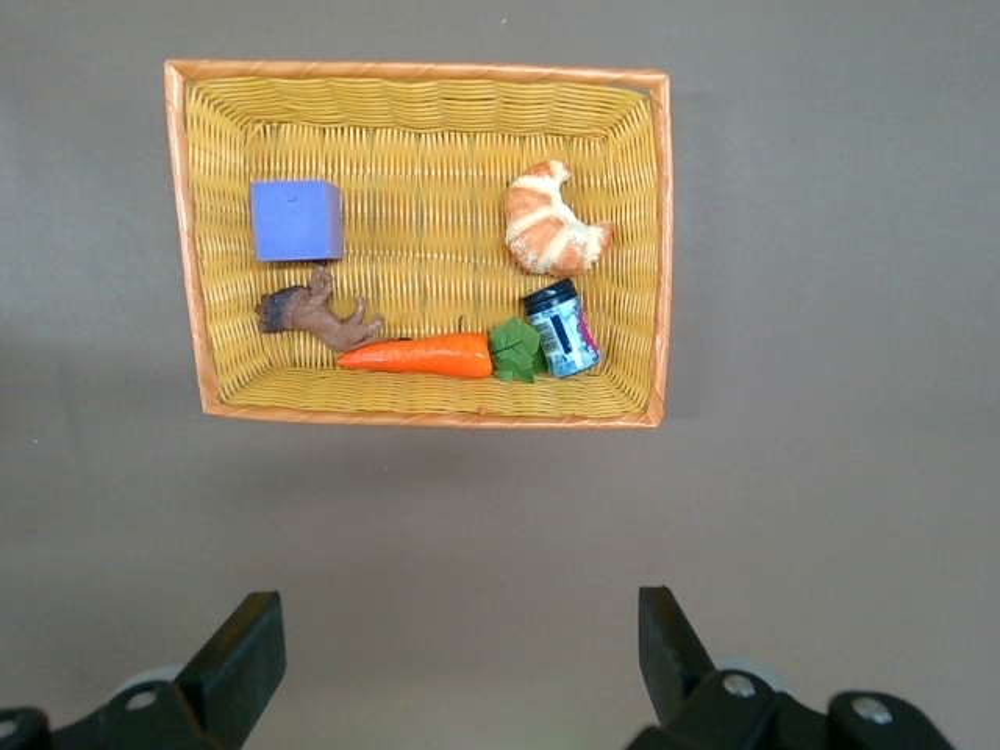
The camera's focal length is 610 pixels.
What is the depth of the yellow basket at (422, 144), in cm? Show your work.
True size ≈ 38.9 cm
Edge pixels: (181, 242), (670, 248)
Apparent size = √((670 − 181)² + (248 − 242)²) = 489 px
Depth = focal length × true size / apparent size = 610 × 38.9 / 489 = 48.5 cm
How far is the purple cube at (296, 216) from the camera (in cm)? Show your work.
True size ≈ 6.3 cm
Edge pixels: (295, 180), (298, 260)
Apparent size = √((298 − 295)² + (260 − 180)²) = 80 px
Depth = focal length × true size / apparent size = 610 × 6.3 / 80 = 48.0 cm
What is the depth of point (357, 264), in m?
0.546
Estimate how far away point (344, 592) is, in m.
0.599
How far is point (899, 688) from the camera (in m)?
0.616
